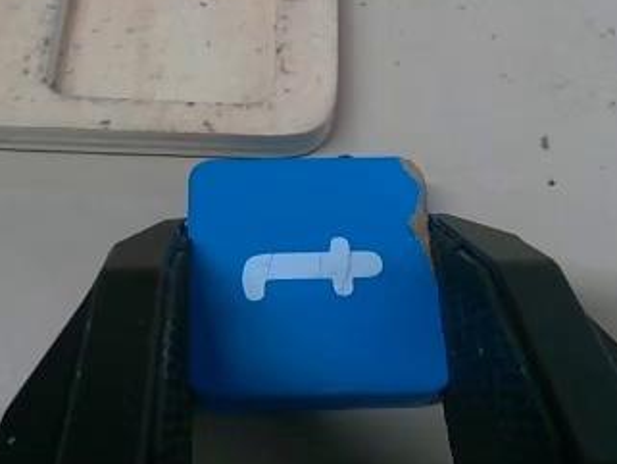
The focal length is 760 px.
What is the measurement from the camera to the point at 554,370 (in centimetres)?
6.9

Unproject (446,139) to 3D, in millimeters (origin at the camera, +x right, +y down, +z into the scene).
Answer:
(20, -14, 112)

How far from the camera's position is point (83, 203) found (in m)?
0.103

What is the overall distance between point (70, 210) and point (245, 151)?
0.026 meters

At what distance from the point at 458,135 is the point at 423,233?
24 mm

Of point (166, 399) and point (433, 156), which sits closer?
point (166, 399)

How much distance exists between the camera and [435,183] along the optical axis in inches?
4.33

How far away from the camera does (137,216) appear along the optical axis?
0.103 metres

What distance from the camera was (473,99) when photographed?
115 millimetres

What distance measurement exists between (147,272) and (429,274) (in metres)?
0.034

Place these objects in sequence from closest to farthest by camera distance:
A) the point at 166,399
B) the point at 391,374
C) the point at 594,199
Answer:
the point at 166,399
the point at 391,374
the point at 594,199

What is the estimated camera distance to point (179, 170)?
107 millimetres

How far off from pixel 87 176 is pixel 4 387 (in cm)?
3.0

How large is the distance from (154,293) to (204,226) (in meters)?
0.018

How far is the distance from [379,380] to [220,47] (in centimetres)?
5.6

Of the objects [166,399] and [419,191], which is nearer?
[166,399]

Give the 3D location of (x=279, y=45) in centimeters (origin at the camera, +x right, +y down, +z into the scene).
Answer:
(-0.4, -2.8, 11.3)

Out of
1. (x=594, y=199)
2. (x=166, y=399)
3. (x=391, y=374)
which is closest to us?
(x=166, y=399)

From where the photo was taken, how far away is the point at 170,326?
0.073 meters

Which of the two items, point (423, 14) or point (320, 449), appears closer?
point (320, 449)

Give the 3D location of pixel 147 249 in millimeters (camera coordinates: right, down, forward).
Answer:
(-18, 2, 85)

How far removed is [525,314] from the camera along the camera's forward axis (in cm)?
7.5

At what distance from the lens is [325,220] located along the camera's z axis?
9.4cm
